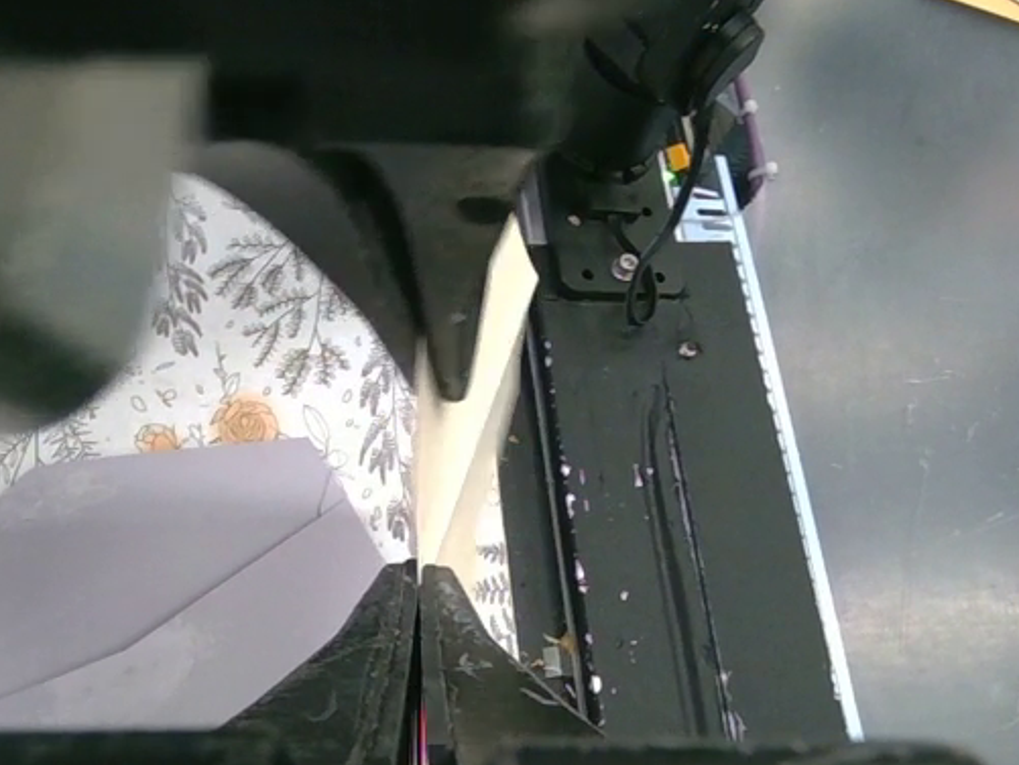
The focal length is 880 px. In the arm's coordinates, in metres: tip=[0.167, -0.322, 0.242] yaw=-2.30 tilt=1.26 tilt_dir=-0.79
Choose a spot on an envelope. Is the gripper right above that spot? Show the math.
Envelope: at (159, 572)
Spot straight below the gripper: (320, 726)
Gap right in the image ≈ -0.070 m
Gap up in the image ≈ 0.060 m
Image right, in the arm's axes = (cos(yaw), sin(yaw)) = (cos(-2.30), sin(-2.30)) = (-0.666, -0.746)
Image up, in the arm's axes = (-sin(yaw), cos(yaw)) = (0.746, -0.666)
Move = gap right × image right + gap up × image up = -0.070 × (-0.666, -0.746) + 0.060 × (0.746, -0.666) = (0.091, 0.012) m
Goal = tip + move = (0.167, -0.322) + (0.091, 0.012) = (0.258, -0.310) m
Distance to move = √(0.091² + 0.012²) = 0.092 m
Lined up (within 0.02 m)? 0.092 ≥ 0.02, so no
